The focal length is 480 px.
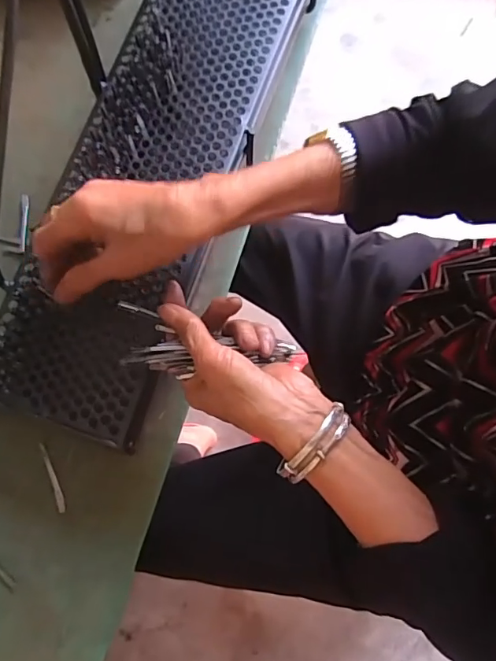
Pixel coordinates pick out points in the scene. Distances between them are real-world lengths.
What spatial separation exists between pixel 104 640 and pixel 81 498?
0.392ft

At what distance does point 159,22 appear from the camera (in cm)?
46.6

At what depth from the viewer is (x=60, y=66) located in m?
0.57

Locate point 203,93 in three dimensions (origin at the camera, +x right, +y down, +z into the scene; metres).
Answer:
(-0.042, -0.210, 0.451)

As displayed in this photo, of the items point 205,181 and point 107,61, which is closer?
point 205,181

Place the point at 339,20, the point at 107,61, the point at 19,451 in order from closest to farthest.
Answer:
the point at 19,451 → the point at 107,61 → the point at 339,20

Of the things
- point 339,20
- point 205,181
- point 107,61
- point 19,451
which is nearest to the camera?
point 205,181

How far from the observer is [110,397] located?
15.21 inches

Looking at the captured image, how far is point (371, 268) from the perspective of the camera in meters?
0.53

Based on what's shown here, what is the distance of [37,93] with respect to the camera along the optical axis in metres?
0.55

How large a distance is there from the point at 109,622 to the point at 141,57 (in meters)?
0.50

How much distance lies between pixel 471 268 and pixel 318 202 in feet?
0.57

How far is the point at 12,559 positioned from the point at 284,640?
732mm

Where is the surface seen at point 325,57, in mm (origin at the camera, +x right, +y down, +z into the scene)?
(191, -680, 1284)

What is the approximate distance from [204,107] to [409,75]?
1.10 m

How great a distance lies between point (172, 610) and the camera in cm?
92.7

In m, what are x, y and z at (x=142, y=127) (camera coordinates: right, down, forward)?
(-0.096, -0.178, 0.441)

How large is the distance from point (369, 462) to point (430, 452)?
102 millimetres

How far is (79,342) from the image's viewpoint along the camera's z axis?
392 mm

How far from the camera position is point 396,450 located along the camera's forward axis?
406mm

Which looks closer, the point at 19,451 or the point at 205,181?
the point at 205,181

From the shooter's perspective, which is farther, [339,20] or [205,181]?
[339,20]

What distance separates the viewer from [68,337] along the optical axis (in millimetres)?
392
